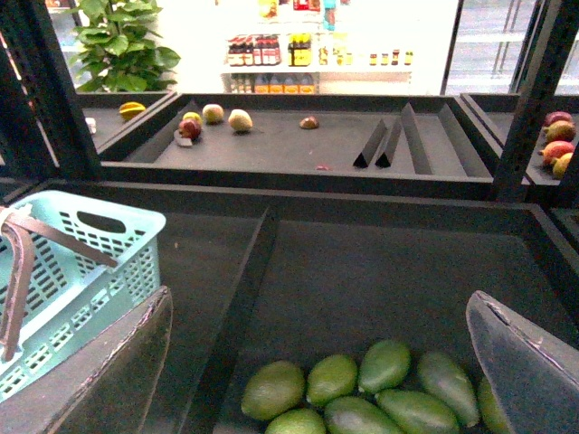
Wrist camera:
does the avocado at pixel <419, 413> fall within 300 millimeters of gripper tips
No.
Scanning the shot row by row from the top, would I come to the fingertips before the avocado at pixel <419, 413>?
Yes.
